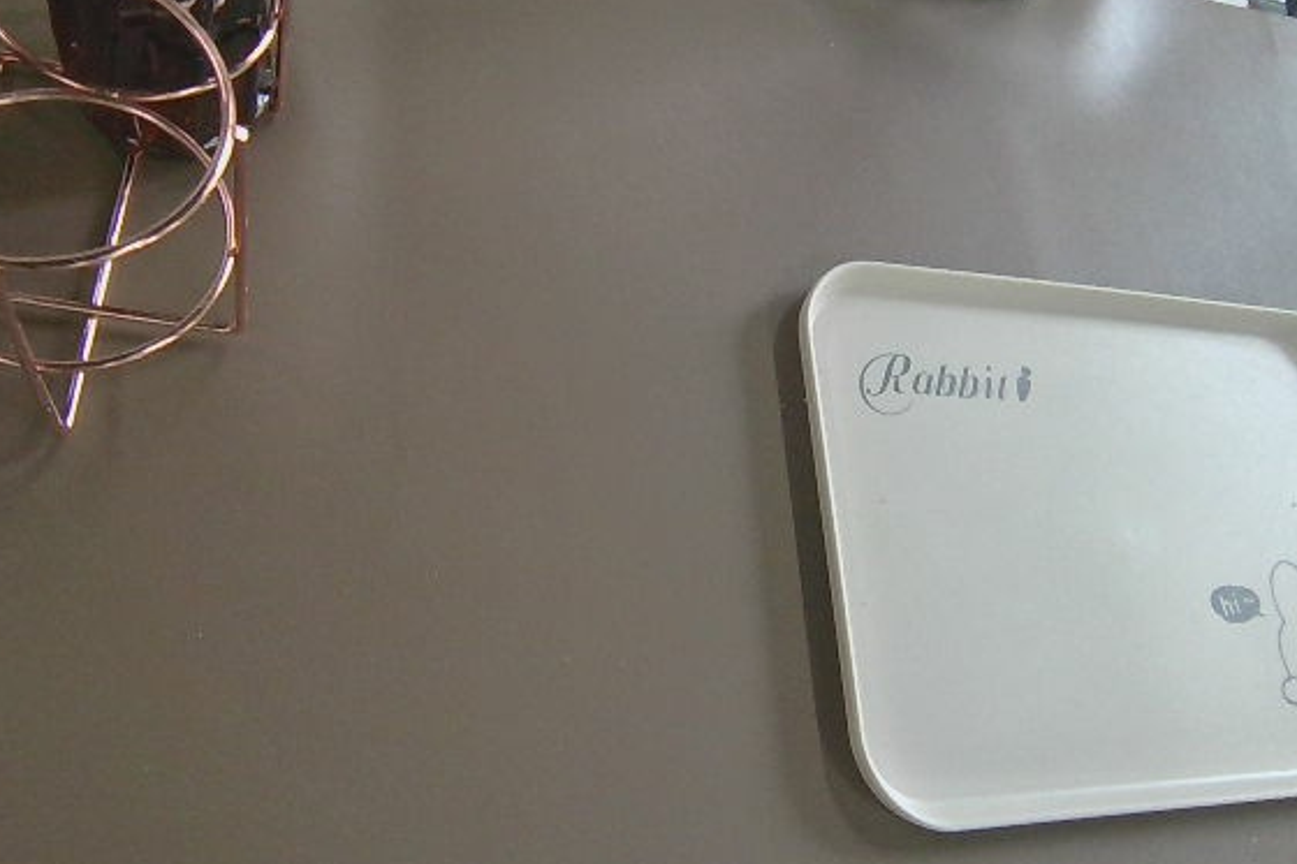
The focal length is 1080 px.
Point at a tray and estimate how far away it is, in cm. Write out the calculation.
Pixel: (1045, 628)
Edges: (1079, 286), (1079, 818)
Apparent size = 818 - 286 = 532 px
Actual size: about 22.7 cm
Distance from the camera = focal length * actual size / apparent size = 1080 * 22.7 / 532 = 46.1 cm
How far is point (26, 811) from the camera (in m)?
0.293
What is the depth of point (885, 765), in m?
0.382
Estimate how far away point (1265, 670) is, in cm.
45.6
